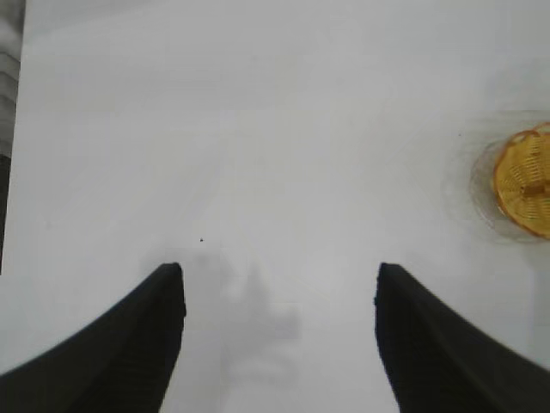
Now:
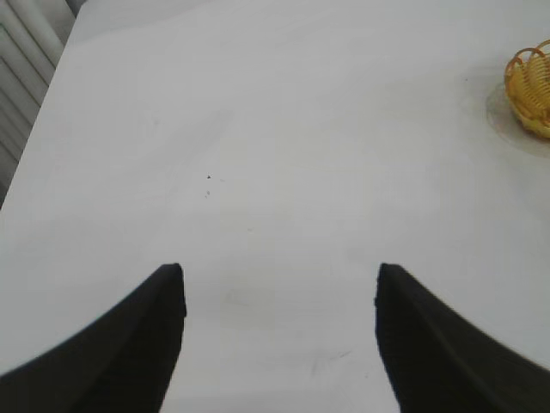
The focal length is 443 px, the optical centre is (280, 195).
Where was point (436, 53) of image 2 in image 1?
[433, 94]
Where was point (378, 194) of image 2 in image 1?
[360, 273]
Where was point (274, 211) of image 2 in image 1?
[266, 286]
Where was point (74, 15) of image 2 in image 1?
out of view
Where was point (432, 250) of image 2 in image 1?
hidden
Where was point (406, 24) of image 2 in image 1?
[408, 44]
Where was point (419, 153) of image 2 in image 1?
[401, 228]
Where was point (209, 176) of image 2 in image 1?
[203, 243]
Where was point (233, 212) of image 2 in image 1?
[228, 285]
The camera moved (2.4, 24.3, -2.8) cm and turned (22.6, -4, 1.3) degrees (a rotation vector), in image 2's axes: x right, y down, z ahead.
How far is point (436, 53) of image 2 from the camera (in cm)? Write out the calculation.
Match in image 1: (433, 94)
Lens distortion: small
Corrected for the turn = (433, 94) rotated by (-22.6, 4, -1.3) degrees = (466, 267)
Disparity in y = 267 - 53 = 214 px
Pixels from centre = 267 - 195 = 72 px
Depth = (focal length * move down - pixels from centre * move ahead) / disparity = (443 * 24.3 - 72 * (-2.8)) / 214 = (10764.9 - (-201.6)) / 214 = 10966.5 / 214 = 51.2 cm
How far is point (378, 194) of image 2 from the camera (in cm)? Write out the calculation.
Match in image 1: (360, 273)
Lens distortion: small
Corrected for the turn = (360, 273) rotated by (-22.6, 4, -1.3) degrees = (414, 479)
Disparity in y = 479 - 194 = 285 px
Pixels from centre = 479 - 195 = 284 px
Depth = (focal length * move down - pixels from centre * move ahead) / disparity = (443 * 24.3 - 284 * (-2.8)) / 285 = (10764.9 - (-795.2)) / 285 = 11560.1 / 285 = 40.6 cm
